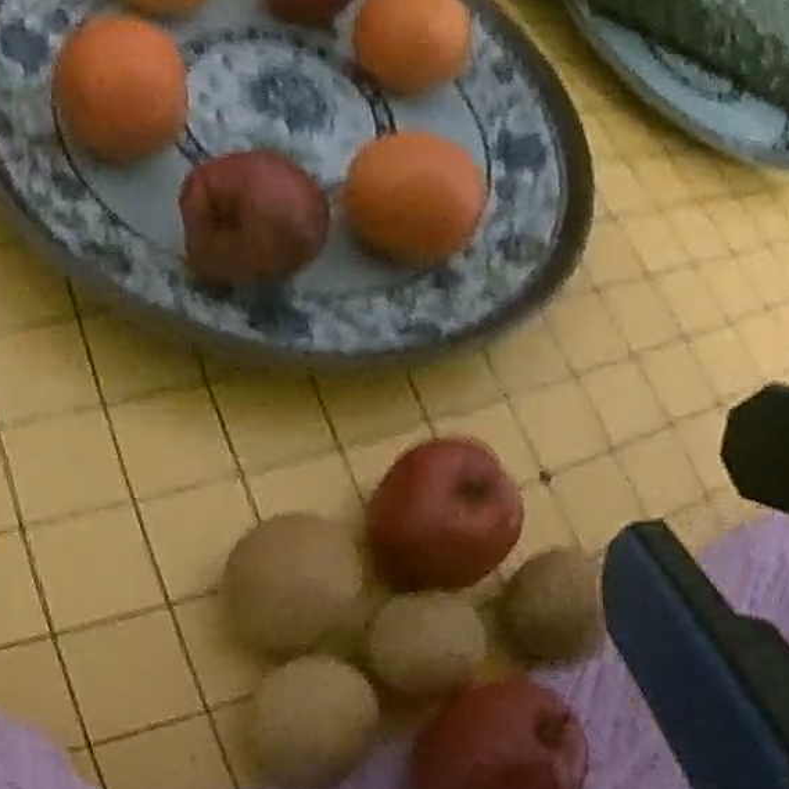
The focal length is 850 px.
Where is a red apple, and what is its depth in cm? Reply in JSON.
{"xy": [444, 517], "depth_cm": 15.4}
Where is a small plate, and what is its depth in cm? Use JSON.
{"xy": [706, 104], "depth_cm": 30.5}
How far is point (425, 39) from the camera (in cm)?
23.1
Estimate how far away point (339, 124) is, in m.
0.237
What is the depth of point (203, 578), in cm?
16.3
